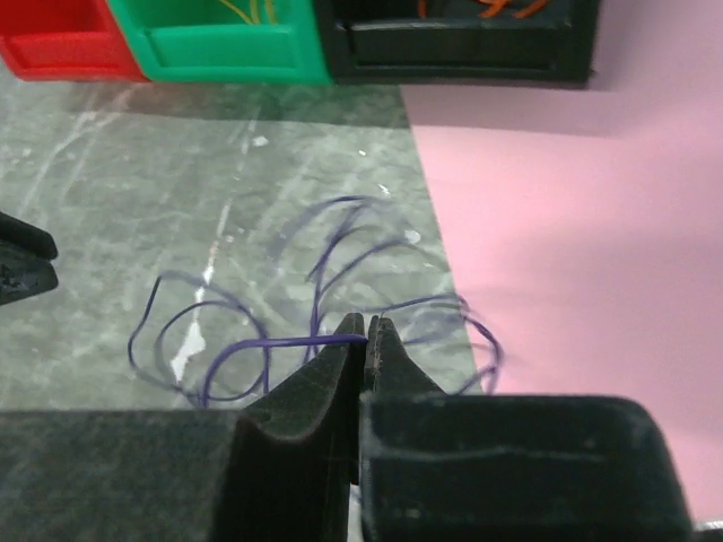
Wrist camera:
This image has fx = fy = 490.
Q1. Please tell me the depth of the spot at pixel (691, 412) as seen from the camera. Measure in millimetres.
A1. That's 191mm.

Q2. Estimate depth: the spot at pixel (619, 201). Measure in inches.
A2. About 8.3in from the camera.

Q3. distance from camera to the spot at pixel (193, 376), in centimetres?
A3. 29.3cm.

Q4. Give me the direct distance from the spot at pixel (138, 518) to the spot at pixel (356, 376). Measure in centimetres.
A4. Just about 7.1cm.

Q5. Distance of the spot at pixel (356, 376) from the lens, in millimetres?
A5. Maybe 100mm.

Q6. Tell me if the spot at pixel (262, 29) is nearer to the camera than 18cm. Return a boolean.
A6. False

